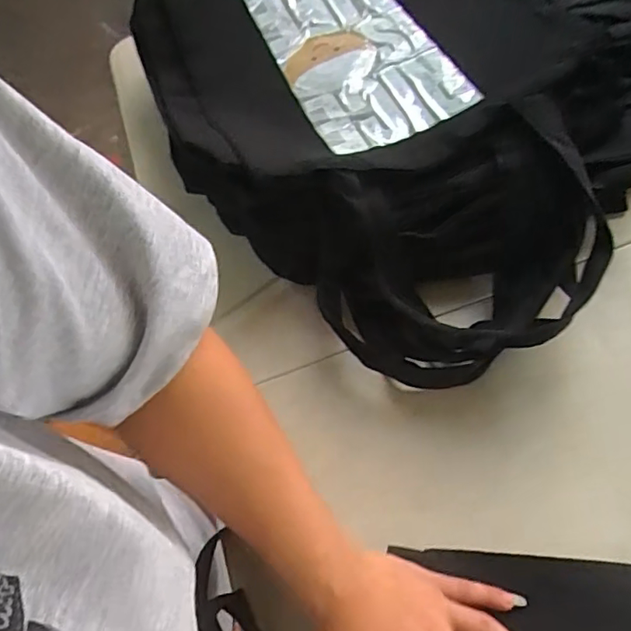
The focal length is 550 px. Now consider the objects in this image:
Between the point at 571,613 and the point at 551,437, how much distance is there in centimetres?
13.6

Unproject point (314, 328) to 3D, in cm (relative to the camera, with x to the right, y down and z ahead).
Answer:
(0.0, 1.2, 57.3)

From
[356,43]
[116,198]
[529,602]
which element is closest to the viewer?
[116,198]

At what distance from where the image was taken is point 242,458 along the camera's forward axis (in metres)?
0.348

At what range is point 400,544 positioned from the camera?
45.8 centimetres

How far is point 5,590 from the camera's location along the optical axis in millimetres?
216

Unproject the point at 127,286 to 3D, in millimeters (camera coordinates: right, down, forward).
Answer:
(-95, -16, 288)

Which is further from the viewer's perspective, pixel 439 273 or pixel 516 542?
pixel 439 273

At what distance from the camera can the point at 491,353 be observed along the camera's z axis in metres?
0.481

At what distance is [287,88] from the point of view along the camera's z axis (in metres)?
0.644

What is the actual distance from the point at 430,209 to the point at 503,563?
12.74 inches

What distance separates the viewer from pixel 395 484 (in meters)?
0.492

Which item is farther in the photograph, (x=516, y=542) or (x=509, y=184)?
(x=509, y=184)

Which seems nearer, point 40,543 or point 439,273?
point 40,543

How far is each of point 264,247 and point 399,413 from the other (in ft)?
0.757

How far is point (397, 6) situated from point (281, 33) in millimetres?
152

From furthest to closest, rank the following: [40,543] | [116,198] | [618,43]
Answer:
[618,43] → [116,198] → [40,543]

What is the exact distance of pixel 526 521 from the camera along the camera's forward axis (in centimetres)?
45.5

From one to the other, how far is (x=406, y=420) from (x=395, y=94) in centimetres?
36.9

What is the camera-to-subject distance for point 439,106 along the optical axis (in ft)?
1.943

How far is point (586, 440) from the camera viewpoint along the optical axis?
47.6 cm

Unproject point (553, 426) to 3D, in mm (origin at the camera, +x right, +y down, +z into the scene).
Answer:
(216, 100, 482)

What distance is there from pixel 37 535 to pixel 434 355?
13.56 inches
